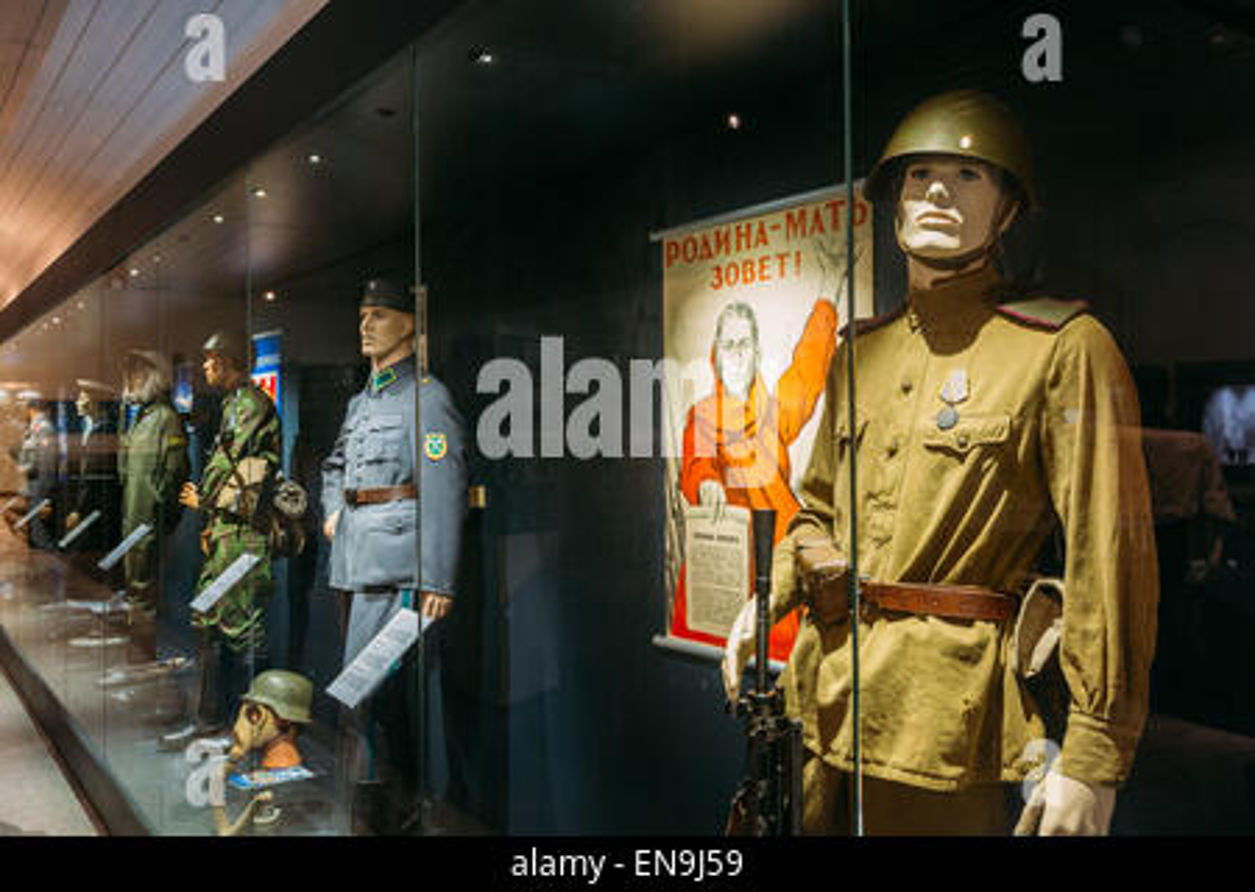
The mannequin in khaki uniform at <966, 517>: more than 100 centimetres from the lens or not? Yep.
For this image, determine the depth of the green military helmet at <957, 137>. Roughly 206.7 centimetres.
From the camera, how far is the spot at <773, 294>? Roughly 234.6 centimetres.
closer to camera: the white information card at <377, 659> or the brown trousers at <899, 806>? The brown trousers.
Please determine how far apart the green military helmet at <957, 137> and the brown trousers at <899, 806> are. Roughly 99.7 centimetres.
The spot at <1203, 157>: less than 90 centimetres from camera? Nope.
